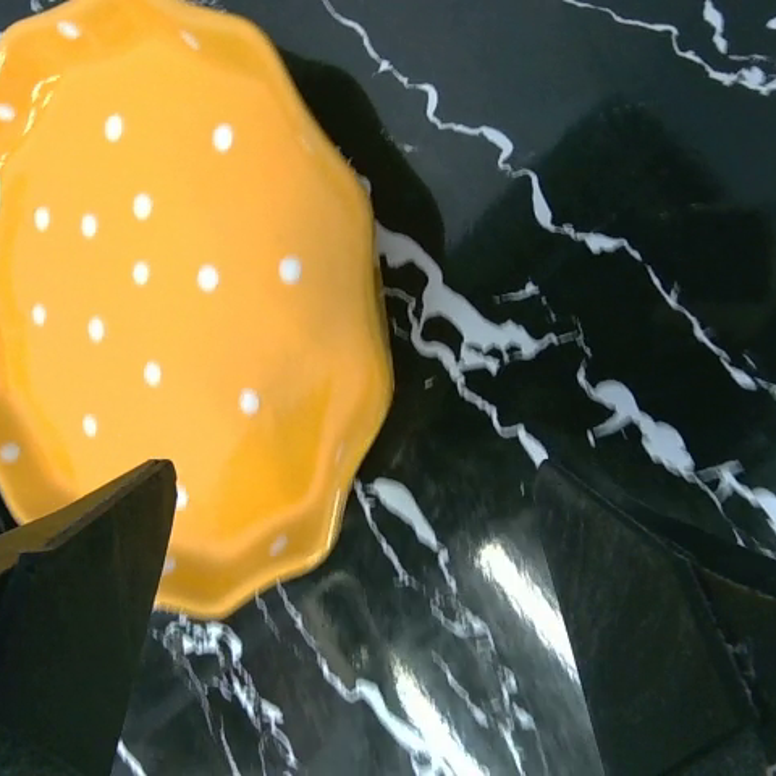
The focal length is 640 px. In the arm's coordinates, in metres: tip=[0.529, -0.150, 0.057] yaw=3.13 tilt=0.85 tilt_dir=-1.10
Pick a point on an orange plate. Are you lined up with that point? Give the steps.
Orange plate: pixel (154, 274)
Going straight down, the gripper lands at: (422, 442)
Gap right in the picture ≈ -0.090 m
Gap up in the picture ≈ 0.052 m
Picture right, in the arm's axes = (cos(yaw), sin(yaw)) = (cos(3.13), sin(3.13)) = (-1.000, 0.012)
Picture up, in the arm's axes = (-sin(yaw), cos(yaw)) = (-0.012, -1.000)
Move = gap right · picture right + gap up · picture up = -0.090 · (-1.000, 0.012) + 0.052 · (-0.012, -1.000) = (0.089, -0.053) m
Goal = tip + move = (0.529, -0.150) + (0.089, -0.053) = (0.618, -0.203) m
Distance to move = √(0.089² + (-0.053)²) = 0.104 m
Lined up (within 0.02 m)? 0.104 ≥ 0.02, so no
